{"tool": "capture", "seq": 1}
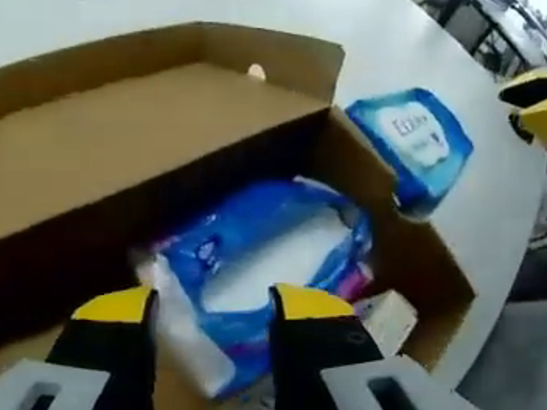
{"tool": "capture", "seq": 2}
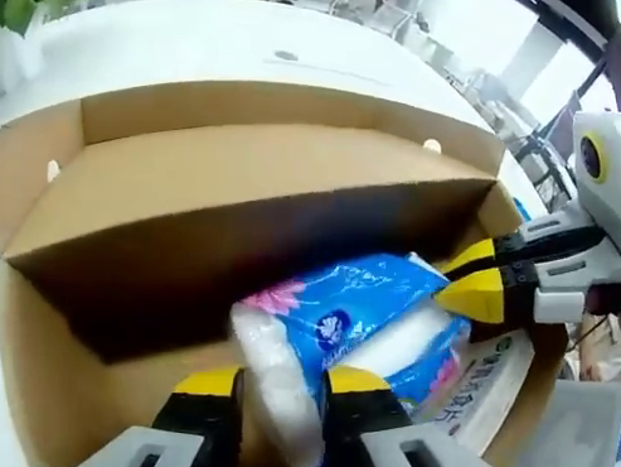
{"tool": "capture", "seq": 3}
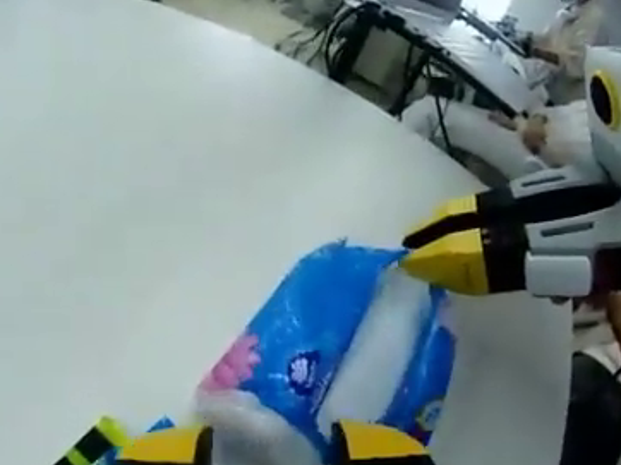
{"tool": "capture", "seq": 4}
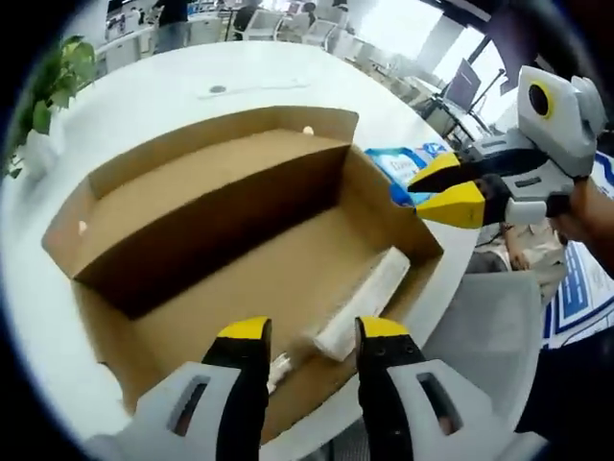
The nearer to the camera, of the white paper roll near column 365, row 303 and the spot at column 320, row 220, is the white paper roll near column 365, row 303.
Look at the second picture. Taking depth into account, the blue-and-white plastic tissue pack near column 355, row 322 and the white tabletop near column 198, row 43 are 17.3 inches apart.
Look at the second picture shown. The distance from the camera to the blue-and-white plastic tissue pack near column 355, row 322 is 4.6 inches.
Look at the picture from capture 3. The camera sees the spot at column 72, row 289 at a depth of 6.5 inches.
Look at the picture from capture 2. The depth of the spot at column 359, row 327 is 4.6 inches.
